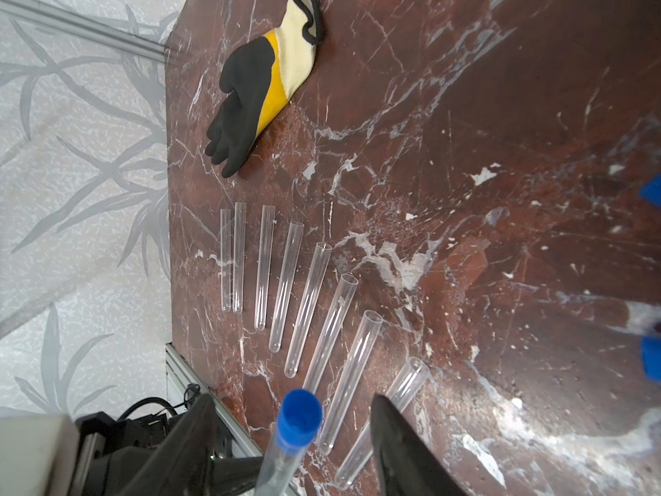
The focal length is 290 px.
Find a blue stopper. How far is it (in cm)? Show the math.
Position in the image: (301, 410)
Opposite edges: (279, 412), (319, 425)
Apparent size = √((319 - 279)² + (425 - 412)²) = 42 px
True size ≈ 1.5 cm
Depth = focal length × true size / apparent size = 290 × 1.5 / 42 = 10.4 cm
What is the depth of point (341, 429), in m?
0.27
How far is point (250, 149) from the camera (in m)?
0.38
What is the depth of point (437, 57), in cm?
18.6
